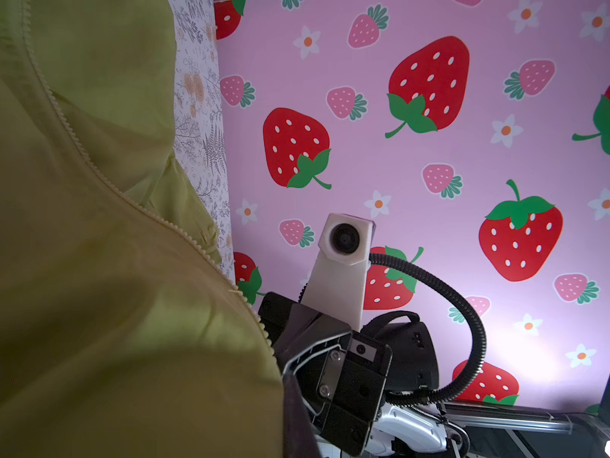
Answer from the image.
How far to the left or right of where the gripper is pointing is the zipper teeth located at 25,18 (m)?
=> Roughly 0.140 m left for the zipper teeth located at 25,18.
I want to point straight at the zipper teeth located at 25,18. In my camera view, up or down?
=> The gripper should go up.
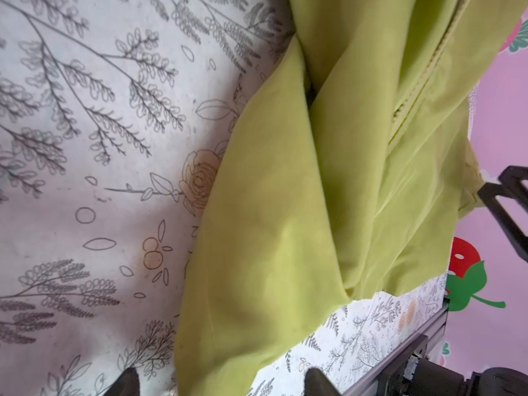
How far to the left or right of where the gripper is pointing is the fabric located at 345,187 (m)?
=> Roughly 0.055 m right for the fabric located at 345,187.
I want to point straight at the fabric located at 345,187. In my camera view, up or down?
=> The gripper should go up.
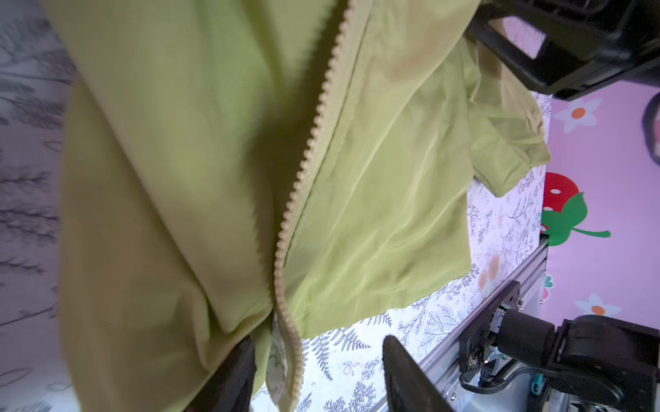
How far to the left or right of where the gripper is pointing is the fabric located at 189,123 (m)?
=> Roughly 0.044 m left for the fabric located at 189,123.
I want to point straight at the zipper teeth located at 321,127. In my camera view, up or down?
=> The gripper should go up.
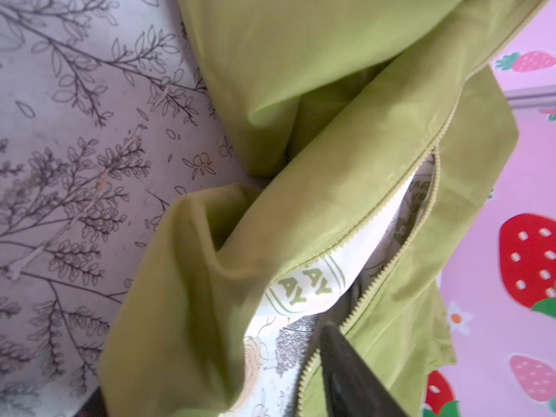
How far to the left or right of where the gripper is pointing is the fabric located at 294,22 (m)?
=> Roughly 0.019 m right for the fabric located at 294,22.
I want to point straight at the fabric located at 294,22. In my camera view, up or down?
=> The gripper should go up.
